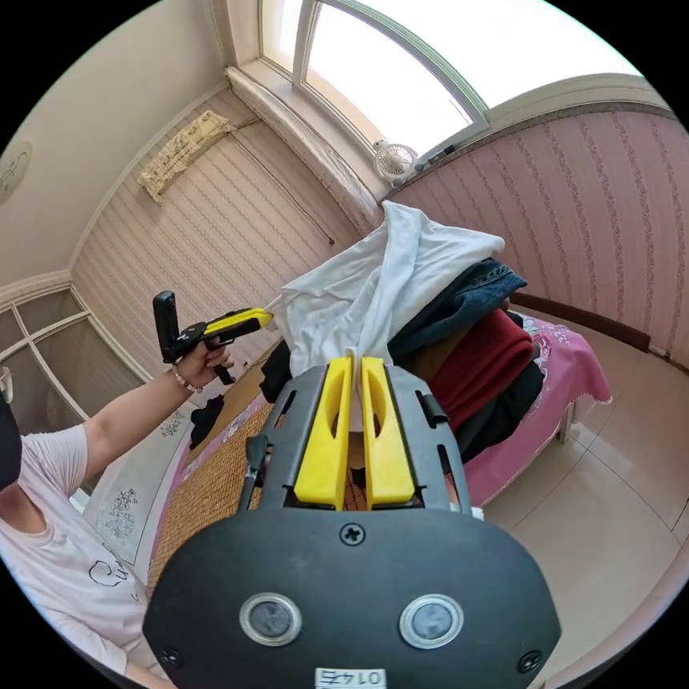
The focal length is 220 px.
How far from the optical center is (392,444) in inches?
2.73

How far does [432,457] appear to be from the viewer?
2.50 inches

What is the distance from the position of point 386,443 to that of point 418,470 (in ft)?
0.05

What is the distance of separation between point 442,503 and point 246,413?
2.923ft

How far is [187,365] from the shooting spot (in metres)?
0.34

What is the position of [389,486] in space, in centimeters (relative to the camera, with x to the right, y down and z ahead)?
(1.3, 4.1, 5.7)

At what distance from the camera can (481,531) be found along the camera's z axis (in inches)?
1.46

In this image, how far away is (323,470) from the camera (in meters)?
0.06

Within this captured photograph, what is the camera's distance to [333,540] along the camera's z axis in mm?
40

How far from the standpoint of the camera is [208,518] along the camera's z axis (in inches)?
17.16

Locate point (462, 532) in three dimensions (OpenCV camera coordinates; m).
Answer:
(0.028, 0.045, 0.038)

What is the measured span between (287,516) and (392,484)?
0.03m

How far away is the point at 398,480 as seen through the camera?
0.190 feet

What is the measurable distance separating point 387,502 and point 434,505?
0.045ft

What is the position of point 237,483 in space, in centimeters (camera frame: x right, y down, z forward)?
(-28.6, 35.5, 48.4)

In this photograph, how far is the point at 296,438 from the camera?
72 mm

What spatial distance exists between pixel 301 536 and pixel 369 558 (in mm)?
17
